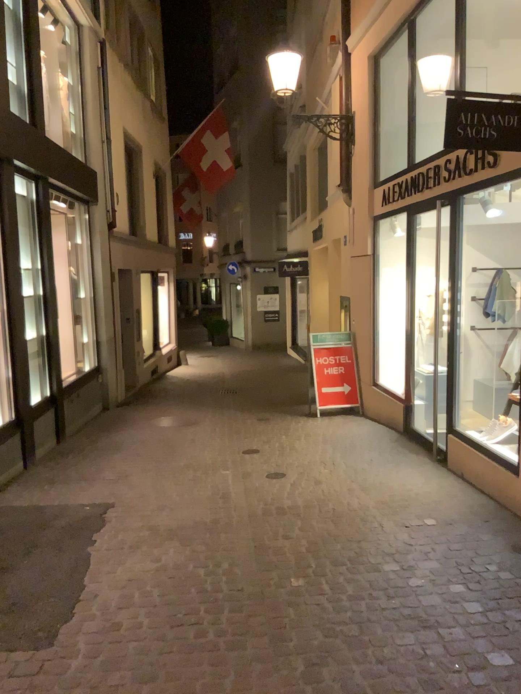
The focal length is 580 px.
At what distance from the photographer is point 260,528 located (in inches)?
160

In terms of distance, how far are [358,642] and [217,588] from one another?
0.88 m

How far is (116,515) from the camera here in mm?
4344

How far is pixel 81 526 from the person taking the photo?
4160 mm

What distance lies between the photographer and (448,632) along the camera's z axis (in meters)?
2.72

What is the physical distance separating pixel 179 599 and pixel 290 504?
1586mm

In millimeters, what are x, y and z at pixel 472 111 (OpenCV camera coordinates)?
(1285, -1380, 3500)

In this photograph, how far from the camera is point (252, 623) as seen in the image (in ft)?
9.37

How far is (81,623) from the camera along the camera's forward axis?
9.45 feet

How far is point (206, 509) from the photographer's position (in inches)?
175

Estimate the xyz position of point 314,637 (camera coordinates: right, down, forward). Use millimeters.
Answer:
(261, 1403, 2729)

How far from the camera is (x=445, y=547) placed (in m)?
3.62

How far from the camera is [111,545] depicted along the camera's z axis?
3812mm

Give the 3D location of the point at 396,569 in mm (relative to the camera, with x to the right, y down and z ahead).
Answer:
(794, 1336, 3363)
